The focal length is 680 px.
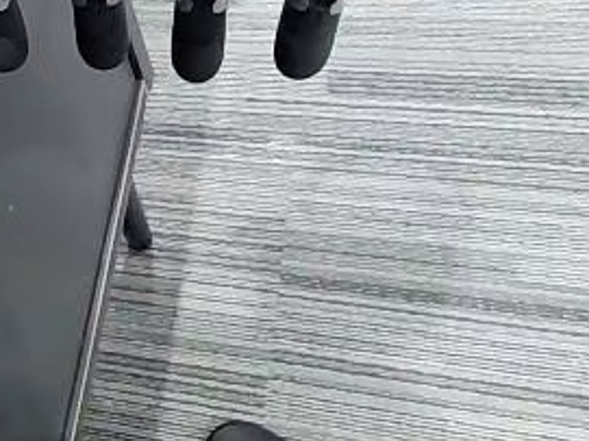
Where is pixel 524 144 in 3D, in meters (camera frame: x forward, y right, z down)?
(0.692, 0.205, -0.070)

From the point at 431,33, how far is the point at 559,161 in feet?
0.578

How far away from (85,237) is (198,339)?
284 mm

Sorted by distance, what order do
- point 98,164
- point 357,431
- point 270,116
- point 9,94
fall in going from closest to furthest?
point 9,94 → point 98,164 → point 357,431 → point 270,116

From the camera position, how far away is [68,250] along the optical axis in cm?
32.8

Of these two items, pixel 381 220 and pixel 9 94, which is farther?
pixel 381 220

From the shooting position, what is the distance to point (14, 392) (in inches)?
11.03

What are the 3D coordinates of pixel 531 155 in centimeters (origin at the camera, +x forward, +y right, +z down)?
(68.8, 20.9, -5.9)

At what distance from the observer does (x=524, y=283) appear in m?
0.643

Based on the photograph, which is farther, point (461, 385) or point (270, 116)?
point (270, 116)

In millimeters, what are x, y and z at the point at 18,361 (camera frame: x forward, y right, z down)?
(281, -119, 62)

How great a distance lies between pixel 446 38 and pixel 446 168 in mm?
145

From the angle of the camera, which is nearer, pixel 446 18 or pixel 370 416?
pixel 370 416

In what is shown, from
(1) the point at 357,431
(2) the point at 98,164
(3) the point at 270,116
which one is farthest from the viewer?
(3) the point at 270,116

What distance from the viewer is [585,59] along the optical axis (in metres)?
0.727

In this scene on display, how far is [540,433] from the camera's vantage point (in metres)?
0.598

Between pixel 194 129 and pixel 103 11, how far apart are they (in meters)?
0.536

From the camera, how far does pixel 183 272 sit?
640mm

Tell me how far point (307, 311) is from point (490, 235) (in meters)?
0.175

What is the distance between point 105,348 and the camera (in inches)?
24.05

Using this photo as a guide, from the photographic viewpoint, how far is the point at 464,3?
751 millimetres

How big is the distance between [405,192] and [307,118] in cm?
12.0

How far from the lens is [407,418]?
1.962 ft
